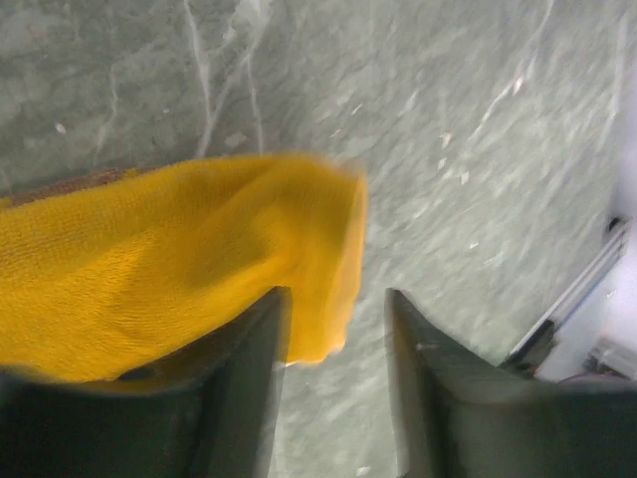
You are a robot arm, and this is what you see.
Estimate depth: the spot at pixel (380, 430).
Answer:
14.3in
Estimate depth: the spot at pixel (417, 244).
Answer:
11.4in
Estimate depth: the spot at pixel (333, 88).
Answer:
8.0in
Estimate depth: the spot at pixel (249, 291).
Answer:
7.1in
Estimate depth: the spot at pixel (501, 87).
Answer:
11.0in
